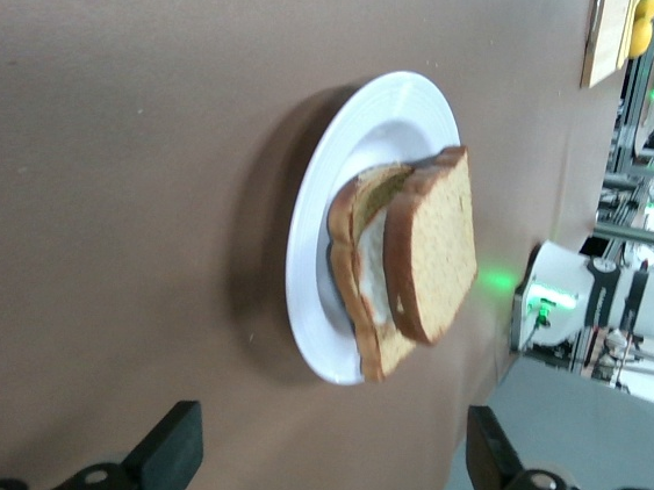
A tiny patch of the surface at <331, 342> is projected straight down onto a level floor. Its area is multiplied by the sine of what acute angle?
72°
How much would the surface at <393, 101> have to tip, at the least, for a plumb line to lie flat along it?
77°
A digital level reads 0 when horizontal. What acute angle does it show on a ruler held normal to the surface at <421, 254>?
79°
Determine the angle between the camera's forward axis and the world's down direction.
53°
